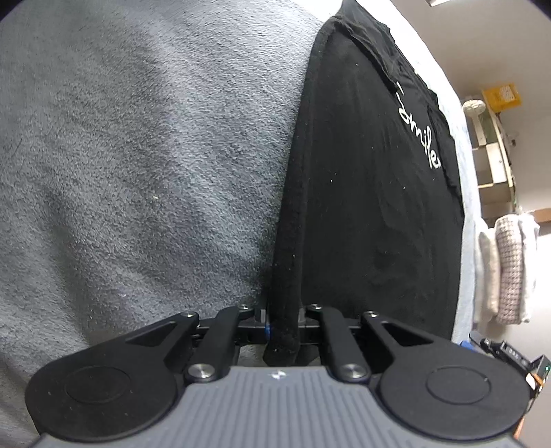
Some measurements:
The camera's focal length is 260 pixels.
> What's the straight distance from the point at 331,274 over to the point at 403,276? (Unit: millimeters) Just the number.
119
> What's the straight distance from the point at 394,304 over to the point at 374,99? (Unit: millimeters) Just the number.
232
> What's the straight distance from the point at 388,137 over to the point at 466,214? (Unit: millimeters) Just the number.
444
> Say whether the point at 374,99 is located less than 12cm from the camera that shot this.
No.
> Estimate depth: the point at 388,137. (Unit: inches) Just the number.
10.1
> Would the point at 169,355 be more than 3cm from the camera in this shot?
Yes.
